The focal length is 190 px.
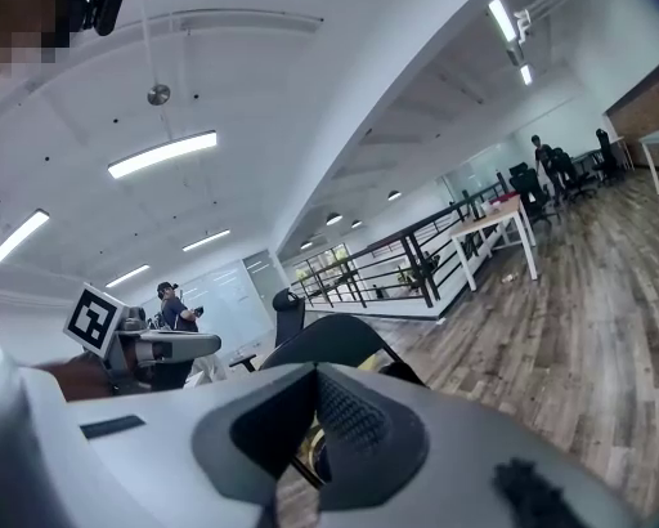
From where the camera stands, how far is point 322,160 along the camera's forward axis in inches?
95.04

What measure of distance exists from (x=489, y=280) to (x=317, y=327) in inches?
96.85

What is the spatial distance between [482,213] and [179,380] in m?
2.554

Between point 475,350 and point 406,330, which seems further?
point 406,330

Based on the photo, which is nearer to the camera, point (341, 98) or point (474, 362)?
point (474, 362)

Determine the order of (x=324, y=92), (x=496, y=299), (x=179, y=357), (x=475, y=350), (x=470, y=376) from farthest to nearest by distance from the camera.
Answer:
1. (x=324, y=92)
2. (x=496, y=299)
3. (x=475, y=350)
4. (x=470, y=376)
5. (x=179, y=357)

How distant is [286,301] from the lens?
146.1cm

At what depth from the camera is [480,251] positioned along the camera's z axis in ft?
8.979

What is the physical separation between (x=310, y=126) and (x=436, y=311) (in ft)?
9.088

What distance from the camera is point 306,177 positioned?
2.888 metres

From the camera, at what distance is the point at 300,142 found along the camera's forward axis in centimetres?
265.3

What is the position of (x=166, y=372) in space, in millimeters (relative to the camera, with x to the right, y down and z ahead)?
(-208, 140, 182)

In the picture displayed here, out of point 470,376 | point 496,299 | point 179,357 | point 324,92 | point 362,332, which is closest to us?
point 179,357

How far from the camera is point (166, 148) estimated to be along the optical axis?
143.8 centimetres

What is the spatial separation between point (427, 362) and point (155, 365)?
5.457ft

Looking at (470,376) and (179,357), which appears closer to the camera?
(179,357)

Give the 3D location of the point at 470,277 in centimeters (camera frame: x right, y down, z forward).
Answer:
(163.7, 15.1, 198.2)

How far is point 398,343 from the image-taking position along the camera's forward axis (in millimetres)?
1837

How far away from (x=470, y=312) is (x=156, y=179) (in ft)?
15.800

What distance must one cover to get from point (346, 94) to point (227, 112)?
5.478ft

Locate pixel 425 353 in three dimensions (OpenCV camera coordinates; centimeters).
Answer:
(81.3, 74.9, 145.9)

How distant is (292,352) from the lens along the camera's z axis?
48.6 cm

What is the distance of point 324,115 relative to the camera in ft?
6.633
